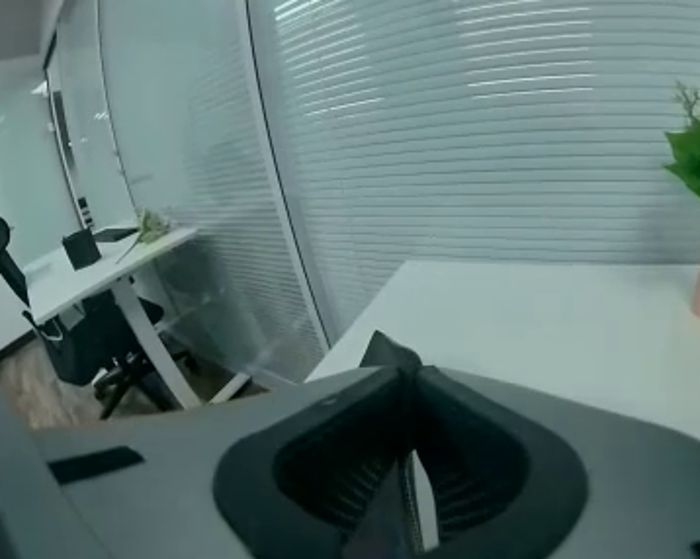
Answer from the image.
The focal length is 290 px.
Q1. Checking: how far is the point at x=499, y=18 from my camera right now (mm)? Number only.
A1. 325

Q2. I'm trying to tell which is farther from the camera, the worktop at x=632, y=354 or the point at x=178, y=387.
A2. point at x=178, y=387

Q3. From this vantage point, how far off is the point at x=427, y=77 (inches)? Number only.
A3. 17

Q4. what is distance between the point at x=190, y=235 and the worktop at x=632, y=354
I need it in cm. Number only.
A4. 129

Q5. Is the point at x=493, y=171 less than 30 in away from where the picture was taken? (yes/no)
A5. yes

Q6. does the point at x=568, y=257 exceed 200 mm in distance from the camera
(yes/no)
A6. yes

